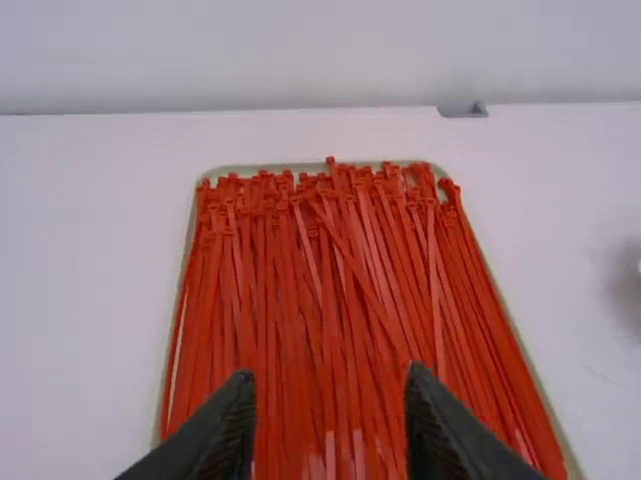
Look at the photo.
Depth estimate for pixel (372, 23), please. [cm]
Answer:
About 46.4 cm.
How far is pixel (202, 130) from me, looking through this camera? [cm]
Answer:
Its depth is about 47.0 cm.
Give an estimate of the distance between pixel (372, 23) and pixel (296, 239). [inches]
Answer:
About 11.7 in, straight-line.
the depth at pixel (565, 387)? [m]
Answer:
Around 0.281 m.
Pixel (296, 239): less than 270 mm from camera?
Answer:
no
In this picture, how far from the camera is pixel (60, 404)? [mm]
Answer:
I'd say 256 mm.
